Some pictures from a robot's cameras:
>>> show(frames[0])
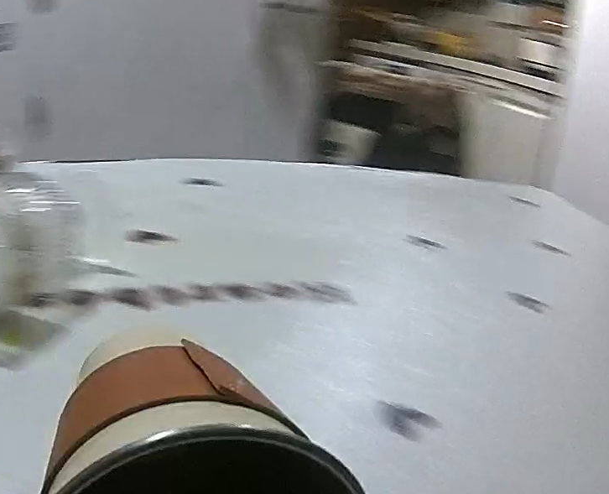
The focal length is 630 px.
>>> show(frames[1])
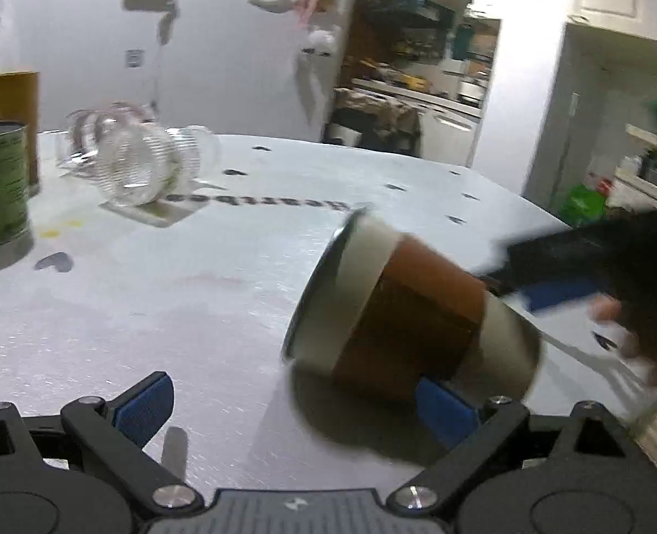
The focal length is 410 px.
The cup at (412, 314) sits 5.7 in from the camera.
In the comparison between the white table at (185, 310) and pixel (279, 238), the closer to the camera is the white table at (185, 310).
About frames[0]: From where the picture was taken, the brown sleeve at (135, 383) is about 5.4 in away.
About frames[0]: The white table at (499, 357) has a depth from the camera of 13.8 in.
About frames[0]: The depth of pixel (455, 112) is 61.3 in.
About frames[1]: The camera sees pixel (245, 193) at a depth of 16.4 in.
